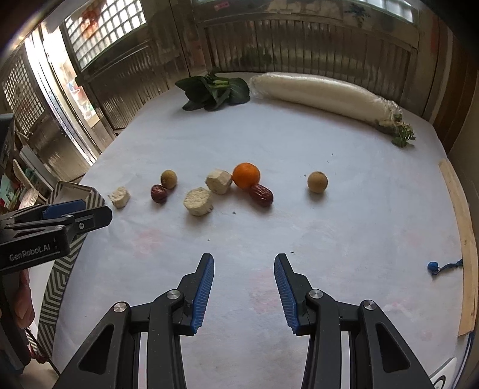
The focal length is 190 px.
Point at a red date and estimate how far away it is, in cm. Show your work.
Position in the image: (159, 193)
Edges: (156, 203), (161, 185)
Apparent size = sqrt((161 - 156)**2 + (203 - 185)**2) = 19 px
Physical size ~ 2.3 cm
Distance = focal length * physical size / apparent size = 190 * 2.3 / 19 = 23.0 cm
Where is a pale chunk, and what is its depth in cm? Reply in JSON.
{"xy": [120, 197], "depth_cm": 22.7}
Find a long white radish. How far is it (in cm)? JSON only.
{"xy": [323, 96], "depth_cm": 26.3}
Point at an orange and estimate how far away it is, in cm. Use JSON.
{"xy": [246, 175], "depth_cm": 19.7}
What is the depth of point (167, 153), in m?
0.283
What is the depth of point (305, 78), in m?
0.261
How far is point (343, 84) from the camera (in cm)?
23.3
